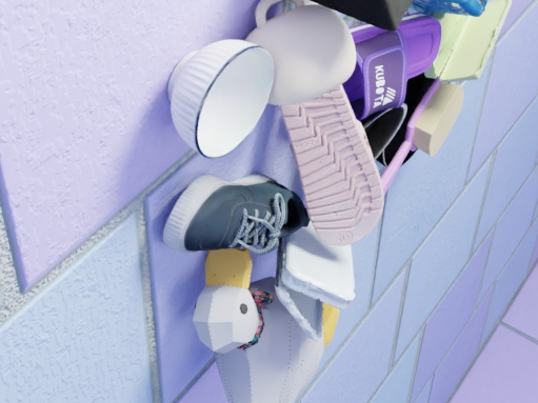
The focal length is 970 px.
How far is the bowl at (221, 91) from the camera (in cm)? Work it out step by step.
Edge pixels: (221, 40), (221, 156)
Actual size across the line of sight ≈ 11.2 cm
Size in the image = 156 − 40 = 116 px
Depth = focal length × actual size / size in the image = 970 × 11.2 / 116 = 93.7 cm
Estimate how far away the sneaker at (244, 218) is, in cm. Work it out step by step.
Edge pixels: (170, 212), (308, 217)
Actual size across the line of sight ≈ 15.5 cm
Size in the image = √((308 − 170)² + (217 − 212)²) = 138 px
Depth = focal length × actual size / size in the image = 970 × 15.5 / 138 = 108.9 cm
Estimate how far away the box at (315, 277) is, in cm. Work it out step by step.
Edge pixels: (311, 224), (311, 337)
Actual size across the line of sight ≈ 14.1 cm
Size in the image = 337 − 224 = 113 px
Depth = focal length × actual size / size in the image = 970 × 14.1 / 113 = 121.0 cm
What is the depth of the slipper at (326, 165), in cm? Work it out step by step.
Edge pixels: (311, 100), (359, 240)
Actual size across the line of sight ≈ 17.7 cm
Size in the image = √((359 − 311)² + (240 − 100)²) = 148 px
Depth = focal length × actual size / size in the image = 970 × 17.7 / 148 = 116.0 cm
